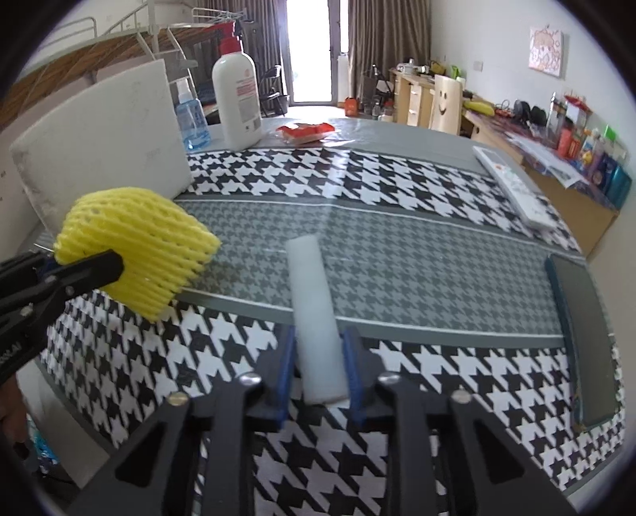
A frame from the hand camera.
The true width of the white foam tube is 2cm.
The blue bottle @ (190, 117) appears at a camera distance of 30cm.
